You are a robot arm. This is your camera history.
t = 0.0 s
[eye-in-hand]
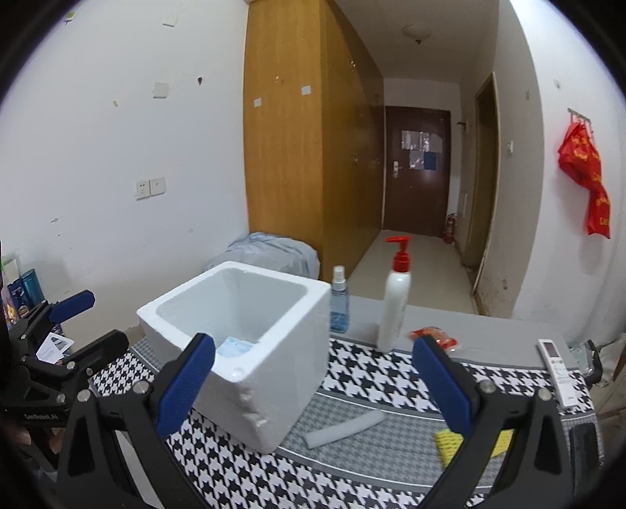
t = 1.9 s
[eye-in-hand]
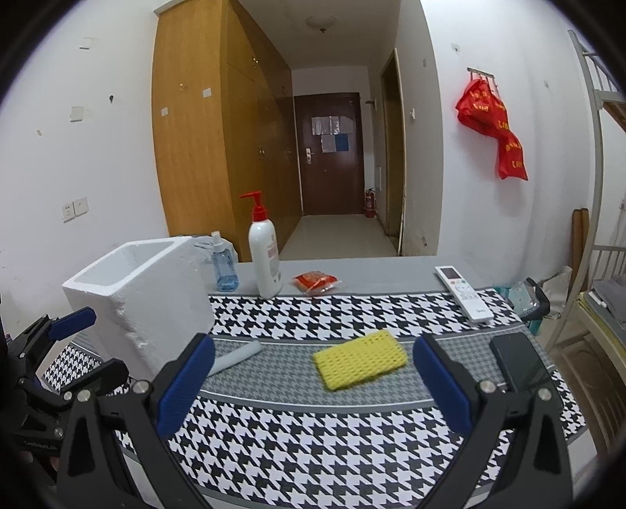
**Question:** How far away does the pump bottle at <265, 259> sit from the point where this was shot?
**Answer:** 42.1 centimeters.

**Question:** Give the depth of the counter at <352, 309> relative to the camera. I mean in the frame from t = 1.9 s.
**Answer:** 40.4 centimeters.

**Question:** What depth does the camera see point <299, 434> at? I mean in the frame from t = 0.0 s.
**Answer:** 25.3 centimeters.

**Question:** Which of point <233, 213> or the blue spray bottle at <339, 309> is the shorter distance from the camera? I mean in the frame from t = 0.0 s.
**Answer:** The blue spray bottle at <339, 309>.

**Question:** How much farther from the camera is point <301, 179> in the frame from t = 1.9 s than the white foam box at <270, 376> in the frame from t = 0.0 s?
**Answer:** 353.6 centimeters.

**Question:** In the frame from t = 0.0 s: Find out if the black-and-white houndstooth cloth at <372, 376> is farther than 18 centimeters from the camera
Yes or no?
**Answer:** Yes.

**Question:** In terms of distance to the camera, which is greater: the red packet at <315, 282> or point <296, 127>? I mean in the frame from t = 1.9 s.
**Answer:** Point <296, 127>.

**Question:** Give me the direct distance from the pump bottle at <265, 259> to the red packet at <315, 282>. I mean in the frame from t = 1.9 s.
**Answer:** 10.4 centimeters.

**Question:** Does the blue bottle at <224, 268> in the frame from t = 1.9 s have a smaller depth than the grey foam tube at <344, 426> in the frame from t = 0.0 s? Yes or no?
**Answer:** No.

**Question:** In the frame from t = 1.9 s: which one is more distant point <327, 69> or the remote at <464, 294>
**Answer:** Point <327, 69>.

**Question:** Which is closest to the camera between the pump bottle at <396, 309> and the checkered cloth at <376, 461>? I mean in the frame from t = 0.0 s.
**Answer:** The checkered cloth.

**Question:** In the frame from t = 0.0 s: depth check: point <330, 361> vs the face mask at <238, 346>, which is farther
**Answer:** Point <330, 361>.

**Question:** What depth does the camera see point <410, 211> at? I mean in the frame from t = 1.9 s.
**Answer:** 184.4 centimeters.

